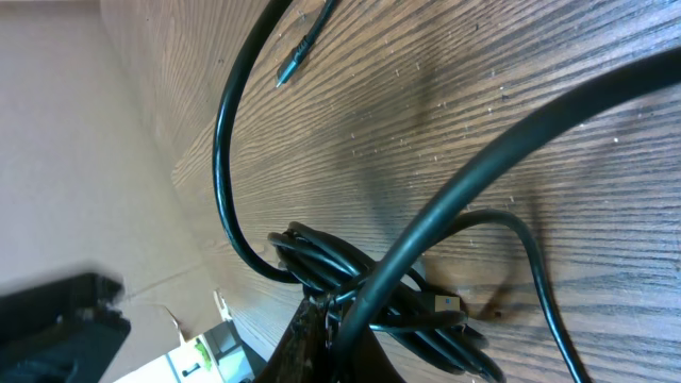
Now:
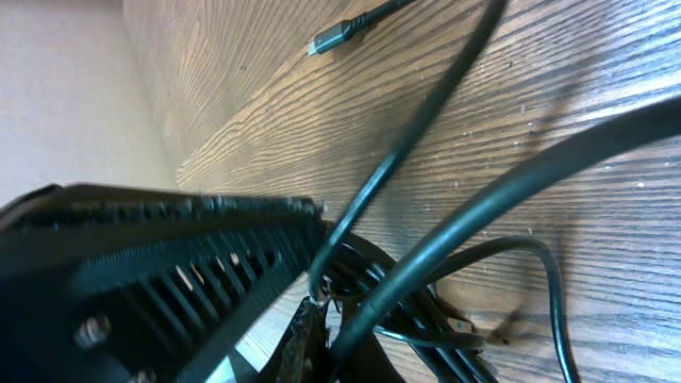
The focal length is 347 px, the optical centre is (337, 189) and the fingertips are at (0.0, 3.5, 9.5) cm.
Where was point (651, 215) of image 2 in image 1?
[629, 170]
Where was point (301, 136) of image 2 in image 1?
[283, 125]
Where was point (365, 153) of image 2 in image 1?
[345, 136]
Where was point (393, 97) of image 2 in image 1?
[366, 75]
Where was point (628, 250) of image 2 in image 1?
[608, 209]
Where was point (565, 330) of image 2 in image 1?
[552, 297]
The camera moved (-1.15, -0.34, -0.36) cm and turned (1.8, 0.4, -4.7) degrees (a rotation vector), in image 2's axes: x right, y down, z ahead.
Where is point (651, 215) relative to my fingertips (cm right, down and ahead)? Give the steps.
In image 1: (629, 170)
Lens distortion: small
Without the rotation = (629, 170) rotated by (-1.8, -0.4, 4.7) degrees = (625, 205)
Shift in x = 625 − 651 = -26 px
Pixels from centre = 625 − 337 = 288 px
Depth = (focal length × move right − pixels from centre × move ahead) / shift = (347 × (-1.15) − 288 × (-0.36)) / (-26) = (-399.05 − (-103.68)) / (-26) = -295.37 / (-26) = 11.4 cm
Right of the camera ≈ 10.5 cm
Down from the camera ≈ 0.9 cm
Offset = (right, down, depth) − fingertips = (10.5, 0.9, 11.4) − (0.0, 3.5, 9.5) = (10.5, -2.6, 1.9) cm
Between the fingers? no
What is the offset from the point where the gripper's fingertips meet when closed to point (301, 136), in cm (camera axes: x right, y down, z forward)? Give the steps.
In image 1: (283, 125)
Lens distortion: small
Without the rotation = (283, 125) rotated by (-1.8, -0.4, 4.7) degrees = (286, 132)
Shift in x = 286 − 301 = -15 px
Pixels from centre = 286 − 337 = -51 px
Depth = (focal length × move right − pixels from centre × move ahead) / shift = (347 × (-1.15) − (-51) × (-0.36)) / (-15) = (-399.05 − 18.36) / (-15) = -417.41 / (-15) = 27.8 cm
Right of the camera = (x − centre x) × depth / focal length = (301 − 337) × 27.8 / 347 = -2.9 cm
Down from the camera = (y − centre y) × depth / focal length = (136 − 189) × 27.8 / 347 = -4.2 cm
Offset = (right, down, depth) − fingertips = (-2.9, -4.2, 27.8) − (0.0, 3.5, 9.5) = (-2.9, -7.7, 18.3) cm
Between the fingers? no
